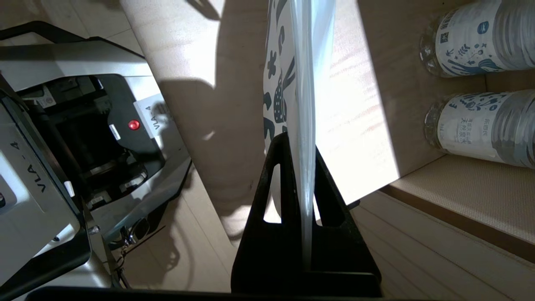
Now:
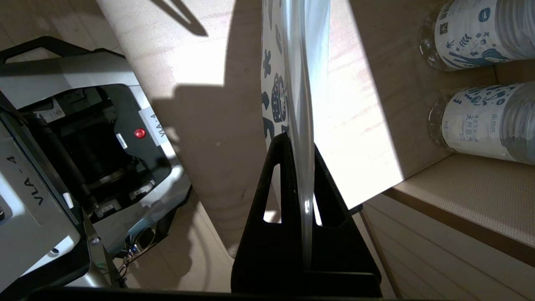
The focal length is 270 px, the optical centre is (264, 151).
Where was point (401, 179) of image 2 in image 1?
[397, 177]
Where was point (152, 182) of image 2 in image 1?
[143, 175]
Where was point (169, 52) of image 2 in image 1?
[187, 46]
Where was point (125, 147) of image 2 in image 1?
[118, 138]
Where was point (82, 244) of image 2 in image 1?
[82, 233]
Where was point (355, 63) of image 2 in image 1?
[360, 65]
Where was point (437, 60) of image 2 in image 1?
[436, 67]
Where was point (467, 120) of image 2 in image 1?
[462, 124]
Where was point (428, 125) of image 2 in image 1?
[424, 127]
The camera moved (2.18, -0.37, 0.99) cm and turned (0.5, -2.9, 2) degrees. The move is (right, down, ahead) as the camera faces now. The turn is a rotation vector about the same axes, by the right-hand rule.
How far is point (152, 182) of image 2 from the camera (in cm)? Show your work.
Same point in image 1: (143, 175)
Lens distortion: small
Corrected for the turn = (143, 175) rotated by (-0.5, 2.9, -2) degrees = (160, 181)
Shift in x = 160 − 152 = 8 px, too small to triangulate
Depth by eye ≈ 83.9 cm
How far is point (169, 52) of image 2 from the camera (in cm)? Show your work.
Same point in image 1: (187, 46)
Lens distortion: small
Corrected for the turn = (187, 46) rotated by (-0.5, 2.9, -2) degrees = (198, 53)
Shift in x = 198 − 169 = 29 px
Pixels from centre = 198 − 264 = -66 px
Depth = (focal length × move right − pixels from centre × move ahead) / shift = (270 × 2.18 − (-66) × 0.99) / 29 = (588.6 − (-65.34)) / 29 = 653.94 / 29 = 22.5 cm
